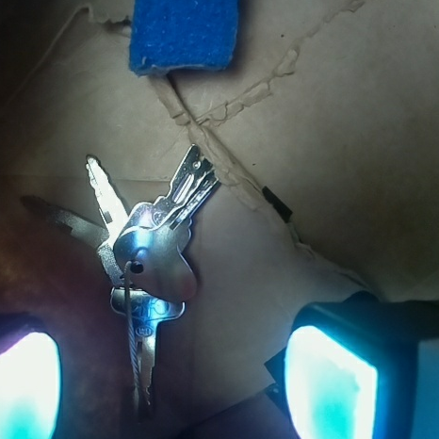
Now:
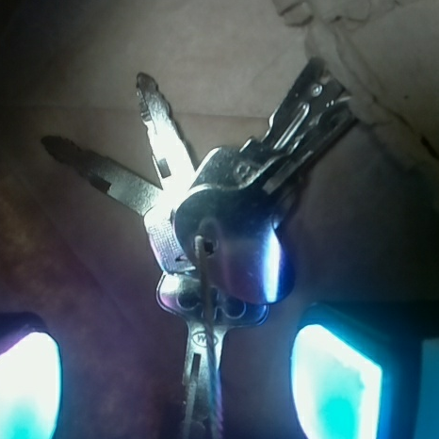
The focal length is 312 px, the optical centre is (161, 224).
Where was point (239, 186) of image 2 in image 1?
[155, 227]
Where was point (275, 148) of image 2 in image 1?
[175, 201]
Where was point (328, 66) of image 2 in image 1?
[201, 150]
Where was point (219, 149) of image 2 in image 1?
[141, 203]
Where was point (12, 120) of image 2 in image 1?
out of view
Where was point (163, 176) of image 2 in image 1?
[107, 222]
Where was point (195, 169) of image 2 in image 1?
[127, 216]
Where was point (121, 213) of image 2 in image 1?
[81, 248]
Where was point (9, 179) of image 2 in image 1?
out of view
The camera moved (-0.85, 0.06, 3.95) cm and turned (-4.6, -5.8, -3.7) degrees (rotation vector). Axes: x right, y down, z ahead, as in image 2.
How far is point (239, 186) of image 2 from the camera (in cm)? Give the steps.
Same point in image 1: (155, 227)
Lens distortion: small
Corrected for the turn = (155, 227) rotated by (4.6, 5.8, 3.7) degrees = (187, 203)
Shift in x = 187 - 239 = -52 px
Pixels from centre = 187 - 161 = 26 px
Depth = (focal length * move right - pixels from centre * move ahead) / shift = (312 * (-0.85) - 26 * 3.95) / (-52) = (-265.2 - 102.7) / (-52) = -367.9 / (-52) = 7.1 cm
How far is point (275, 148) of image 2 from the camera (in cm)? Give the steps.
Same point in image 1: (175, 201)
Lens distortion: small
Corrected for the turn = (175, 201) rotated by (4.6, 5.8, 3.7) degrees = (209, 177)
Shift in x = 209 - 275 = -66 px
Pixels from centre = 209 - 161 = 48 px
Depth = (focal length * move right - pixels from centre * move ahead) / shift = (312 * (-0.85) - 48 * 3.95) / (-66) = (-265.2 - 189.6) / (-66) = -454.8 / (-66) = 6.9 cm
